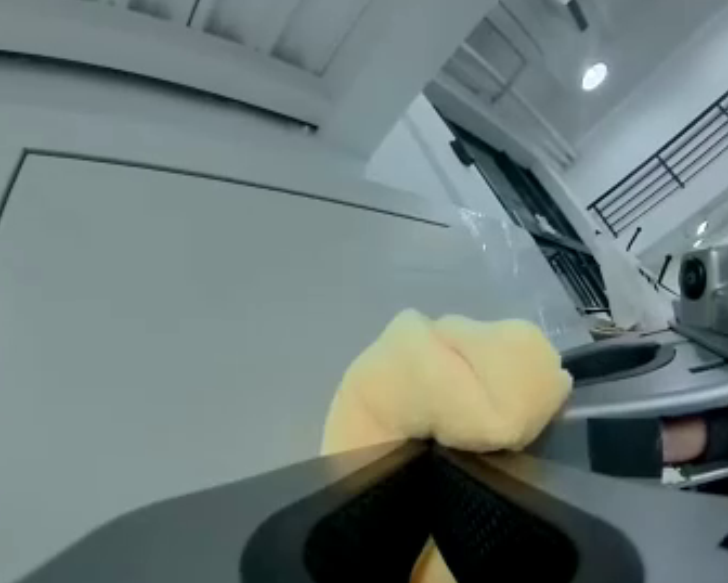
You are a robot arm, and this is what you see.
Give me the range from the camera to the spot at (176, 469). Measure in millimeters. 85 millimeters
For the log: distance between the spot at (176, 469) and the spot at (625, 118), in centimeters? 703.1 centimeters
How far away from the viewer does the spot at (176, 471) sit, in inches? 3.3 inches
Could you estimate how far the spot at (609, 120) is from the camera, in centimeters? 449.2 centimeters
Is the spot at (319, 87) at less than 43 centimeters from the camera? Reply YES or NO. NO
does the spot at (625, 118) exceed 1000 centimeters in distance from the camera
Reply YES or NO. NO
